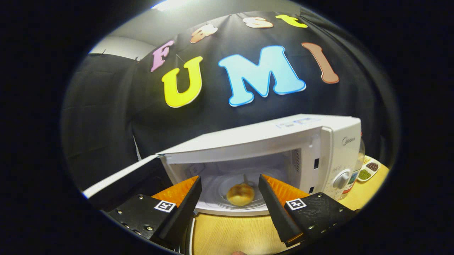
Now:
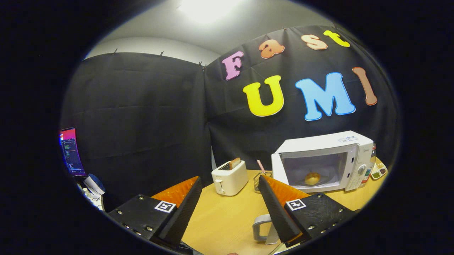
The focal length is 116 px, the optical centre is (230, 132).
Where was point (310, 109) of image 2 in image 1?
[237, 91]
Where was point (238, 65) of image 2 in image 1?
[165, 54]
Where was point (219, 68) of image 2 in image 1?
[148, 60]
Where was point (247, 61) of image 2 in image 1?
[175, 49]
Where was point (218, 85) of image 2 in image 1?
[143, 78]
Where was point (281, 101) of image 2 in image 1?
[198, 85]
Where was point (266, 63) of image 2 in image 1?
[192, 47]
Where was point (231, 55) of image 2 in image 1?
[162, 45]
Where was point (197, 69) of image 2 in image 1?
[131, 64]
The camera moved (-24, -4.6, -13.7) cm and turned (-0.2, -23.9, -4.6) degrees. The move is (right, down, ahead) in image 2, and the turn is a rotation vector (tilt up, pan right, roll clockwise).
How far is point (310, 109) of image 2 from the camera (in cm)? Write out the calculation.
In image 1: (237, 91)
Lens distortion: too large to triangulate
Depth ~ 56.5 cm
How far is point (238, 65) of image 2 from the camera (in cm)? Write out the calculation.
In image 1: (165, 54)
Lens distortion: too large to triangulate
Depth ~ 87.7 cm
